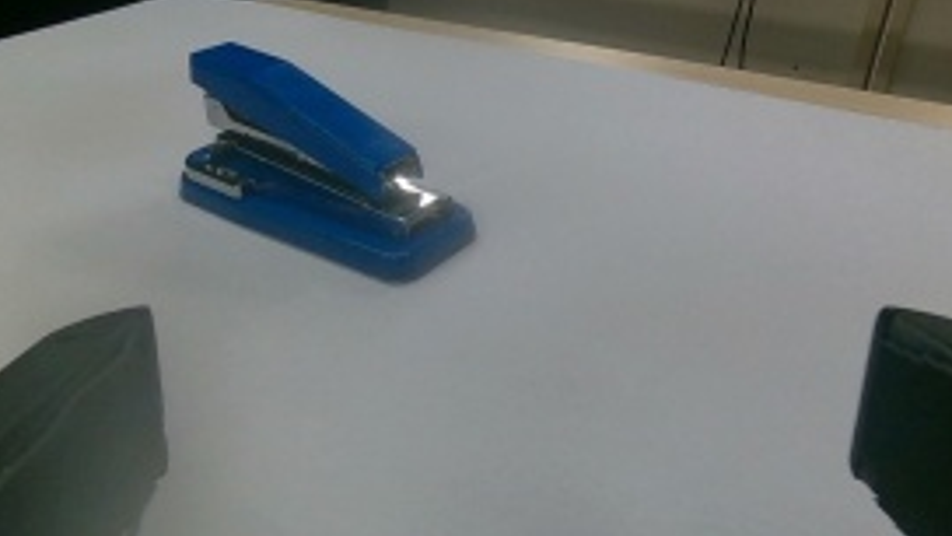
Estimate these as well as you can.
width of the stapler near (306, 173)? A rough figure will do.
roughly 6 cm
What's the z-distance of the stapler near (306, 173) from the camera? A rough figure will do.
roughly 30 cm
